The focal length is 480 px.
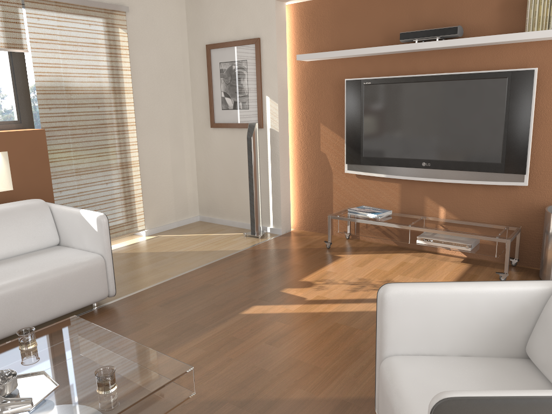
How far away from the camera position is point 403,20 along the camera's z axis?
13.5 ft

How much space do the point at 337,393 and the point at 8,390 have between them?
1.41 m

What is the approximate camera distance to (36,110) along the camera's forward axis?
4.32 m

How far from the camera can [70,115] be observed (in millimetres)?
4306

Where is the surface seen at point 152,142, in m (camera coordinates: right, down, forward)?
(-1.31, -0.69, 5.09)

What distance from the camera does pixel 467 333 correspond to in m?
1.87

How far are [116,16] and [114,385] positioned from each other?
3805 mm

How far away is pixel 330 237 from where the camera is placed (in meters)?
4.45

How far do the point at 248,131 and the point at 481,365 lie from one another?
343cm

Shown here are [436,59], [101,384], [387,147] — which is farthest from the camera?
[387,147]

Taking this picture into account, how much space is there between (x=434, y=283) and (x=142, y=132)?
3.85 metres

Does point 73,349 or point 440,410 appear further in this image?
point 73,349

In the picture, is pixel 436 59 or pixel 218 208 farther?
pixel 218 208

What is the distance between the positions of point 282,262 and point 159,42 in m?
2.69

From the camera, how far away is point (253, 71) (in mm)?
4847

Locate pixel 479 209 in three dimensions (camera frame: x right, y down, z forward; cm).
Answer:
(171, 2, 402)

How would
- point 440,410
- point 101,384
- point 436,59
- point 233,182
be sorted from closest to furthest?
point 440,410
point 101,384
point 436,59
point 233,182

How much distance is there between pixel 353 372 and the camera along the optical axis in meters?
2.45

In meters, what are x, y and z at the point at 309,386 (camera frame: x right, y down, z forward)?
(0.17, 0.88, 2.35)

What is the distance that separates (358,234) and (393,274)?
620 millimetres

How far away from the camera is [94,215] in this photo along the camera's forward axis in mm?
3274

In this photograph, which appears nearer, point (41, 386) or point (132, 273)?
point (41, 386)

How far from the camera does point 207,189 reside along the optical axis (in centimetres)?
558
